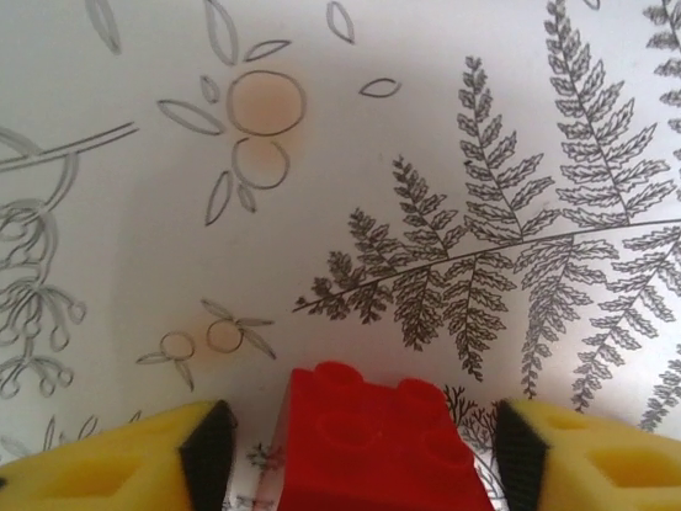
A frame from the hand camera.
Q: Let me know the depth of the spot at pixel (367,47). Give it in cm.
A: Approx. 8.0 centimetres.
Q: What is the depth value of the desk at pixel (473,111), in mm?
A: Approx. 84 millimetres.
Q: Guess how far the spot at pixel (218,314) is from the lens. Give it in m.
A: Approx. 0.091 metres.
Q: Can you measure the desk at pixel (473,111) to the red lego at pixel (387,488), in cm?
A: Approx. 6.3 centimetres.
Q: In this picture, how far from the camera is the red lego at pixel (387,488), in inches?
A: Approx. 2.8 inches.
